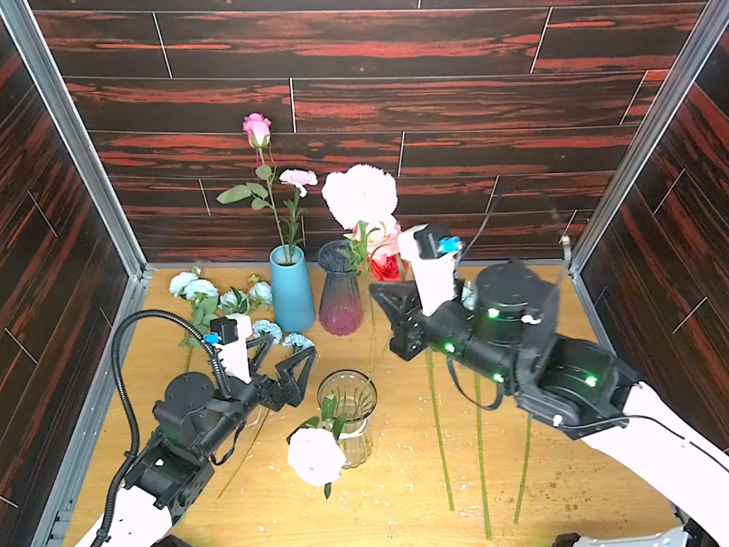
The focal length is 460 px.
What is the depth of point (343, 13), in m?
0.783
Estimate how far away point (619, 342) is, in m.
1.079
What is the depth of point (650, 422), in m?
0.401
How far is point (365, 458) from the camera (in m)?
0.878
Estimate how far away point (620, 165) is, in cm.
101.1
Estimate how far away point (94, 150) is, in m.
0.998
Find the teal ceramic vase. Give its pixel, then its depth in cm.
(293, 303), 100.4 cm
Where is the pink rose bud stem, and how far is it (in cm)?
(257, 126), 86.1 cm
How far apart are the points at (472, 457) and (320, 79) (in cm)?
78.5
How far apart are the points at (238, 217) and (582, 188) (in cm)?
82.4
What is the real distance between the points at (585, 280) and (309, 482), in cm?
107.1
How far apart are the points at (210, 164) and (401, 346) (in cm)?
70.1
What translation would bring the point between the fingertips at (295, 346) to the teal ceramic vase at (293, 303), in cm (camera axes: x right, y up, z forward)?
-2.9, 6.9, 29.4
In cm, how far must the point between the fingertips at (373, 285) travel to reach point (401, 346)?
10.4
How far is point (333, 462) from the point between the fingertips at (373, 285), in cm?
22.0
